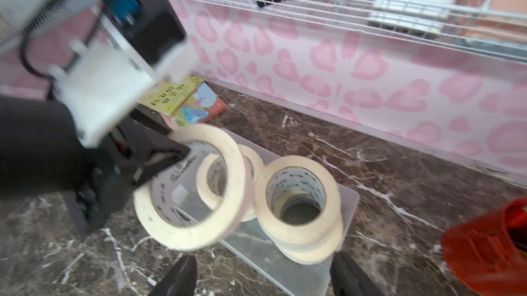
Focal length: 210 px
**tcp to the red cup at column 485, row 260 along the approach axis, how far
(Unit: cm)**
10.9

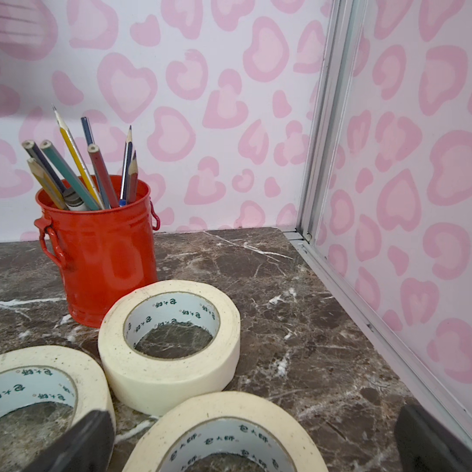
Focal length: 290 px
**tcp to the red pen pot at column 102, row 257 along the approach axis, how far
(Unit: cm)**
16.1

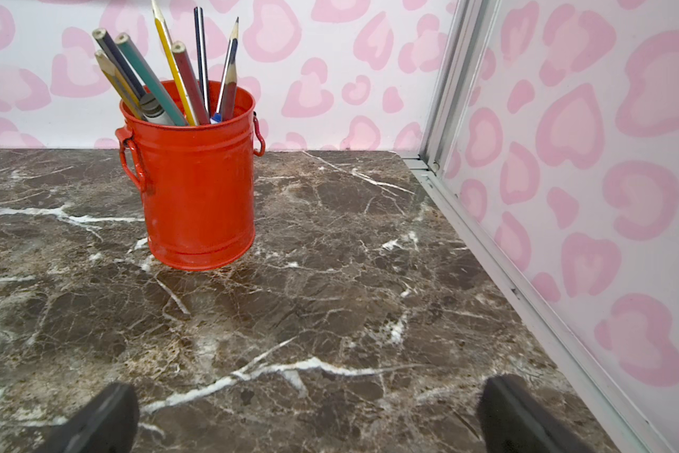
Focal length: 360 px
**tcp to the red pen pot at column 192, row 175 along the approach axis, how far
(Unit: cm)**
16.2

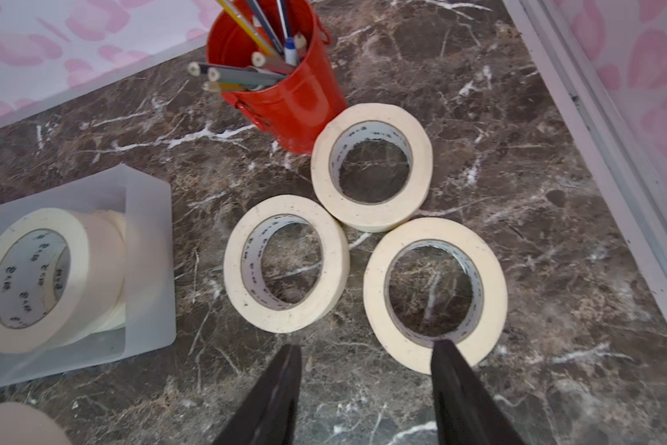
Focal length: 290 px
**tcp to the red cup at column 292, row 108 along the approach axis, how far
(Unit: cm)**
18.8

